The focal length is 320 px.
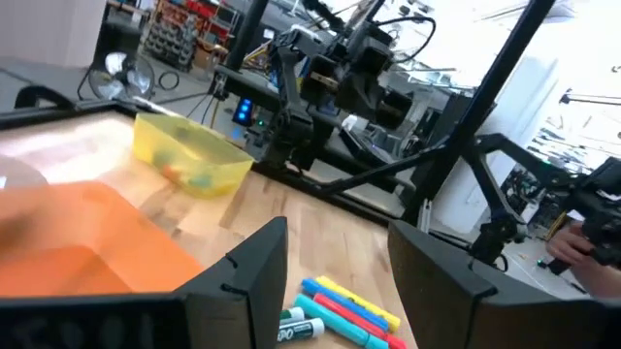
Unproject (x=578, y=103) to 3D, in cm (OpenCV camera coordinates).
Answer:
(356.8, -99.7, 417.5)

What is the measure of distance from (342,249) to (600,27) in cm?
514.4

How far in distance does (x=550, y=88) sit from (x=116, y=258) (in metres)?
4.523

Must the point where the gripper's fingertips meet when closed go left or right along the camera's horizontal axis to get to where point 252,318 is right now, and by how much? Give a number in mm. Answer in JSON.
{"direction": "left", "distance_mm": 23}

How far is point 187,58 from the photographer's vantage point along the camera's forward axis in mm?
4633

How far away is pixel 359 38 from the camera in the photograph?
54.4 cm

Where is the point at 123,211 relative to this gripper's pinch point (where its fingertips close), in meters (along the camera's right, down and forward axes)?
(-0.191, 0.014, 0.188)

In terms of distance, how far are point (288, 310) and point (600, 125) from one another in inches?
215.43

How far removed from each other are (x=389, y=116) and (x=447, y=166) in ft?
0.926

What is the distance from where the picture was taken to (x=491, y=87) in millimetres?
677

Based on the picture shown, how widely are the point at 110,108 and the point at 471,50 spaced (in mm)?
5029

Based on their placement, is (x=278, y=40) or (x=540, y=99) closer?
(x=278, y=40)

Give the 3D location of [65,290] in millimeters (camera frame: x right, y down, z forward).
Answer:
(-210, 96, 264)

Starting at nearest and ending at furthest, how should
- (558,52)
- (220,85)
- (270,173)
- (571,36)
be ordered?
(270,173) → (220,85) → (558,52) → (571,36)

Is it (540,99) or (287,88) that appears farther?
(540,99)

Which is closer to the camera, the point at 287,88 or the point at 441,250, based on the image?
the point at 441,250

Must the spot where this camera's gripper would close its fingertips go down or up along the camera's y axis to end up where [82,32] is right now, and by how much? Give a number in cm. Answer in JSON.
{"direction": "up", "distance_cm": 13.4}

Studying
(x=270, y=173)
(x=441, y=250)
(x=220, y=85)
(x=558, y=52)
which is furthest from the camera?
(x=558, y=52)

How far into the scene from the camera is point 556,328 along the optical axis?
0.043 metres

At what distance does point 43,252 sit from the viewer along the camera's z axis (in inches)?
11.27

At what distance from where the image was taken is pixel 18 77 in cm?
265.7

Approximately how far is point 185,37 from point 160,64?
53.6 centimetres

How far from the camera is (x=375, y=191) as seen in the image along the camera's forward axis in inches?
36.33

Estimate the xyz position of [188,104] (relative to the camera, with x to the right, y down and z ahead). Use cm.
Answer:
(-148.1, -87.1, 372.6)

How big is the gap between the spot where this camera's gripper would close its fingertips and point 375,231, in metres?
0.638

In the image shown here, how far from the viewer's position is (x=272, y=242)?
8.3 cm

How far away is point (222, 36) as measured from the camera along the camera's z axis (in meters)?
4.644
